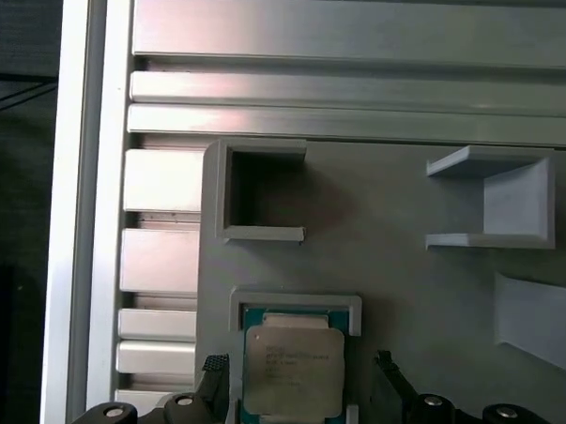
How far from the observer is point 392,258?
6.80 inches

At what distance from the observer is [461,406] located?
0.169 meters

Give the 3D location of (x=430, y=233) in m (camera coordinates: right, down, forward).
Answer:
(0.068, 0.010, 0.173)

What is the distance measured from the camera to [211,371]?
131 millimetres

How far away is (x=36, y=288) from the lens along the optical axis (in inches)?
39.18

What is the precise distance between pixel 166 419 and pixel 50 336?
11.3 cm

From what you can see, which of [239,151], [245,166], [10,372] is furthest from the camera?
[10,372]

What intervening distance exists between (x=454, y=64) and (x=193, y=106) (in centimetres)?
13.0

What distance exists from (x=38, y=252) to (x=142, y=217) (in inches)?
40.23

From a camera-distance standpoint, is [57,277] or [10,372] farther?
[10,372]

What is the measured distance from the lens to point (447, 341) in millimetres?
171

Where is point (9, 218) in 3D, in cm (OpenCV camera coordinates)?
(-75.7, 1.7, 101.1)

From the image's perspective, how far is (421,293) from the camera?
6.76 inches

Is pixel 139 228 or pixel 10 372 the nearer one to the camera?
pixel 139 228

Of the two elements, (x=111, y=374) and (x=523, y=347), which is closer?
(x=523, y=347)

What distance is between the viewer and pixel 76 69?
0.602ft

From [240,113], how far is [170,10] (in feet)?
0.209

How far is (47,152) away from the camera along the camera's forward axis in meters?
1.028

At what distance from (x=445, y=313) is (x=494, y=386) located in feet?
0.132

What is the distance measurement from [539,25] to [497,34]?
0.83 inches

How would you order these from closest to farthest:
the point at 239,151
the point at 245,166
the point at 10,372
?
the point at 239,151
the point at 245,166
the point at 10,372

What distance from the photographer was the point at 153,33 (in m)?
0.185

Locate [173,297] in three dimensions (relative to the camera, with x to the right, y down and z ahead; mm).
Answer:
(-54, 42, 180)
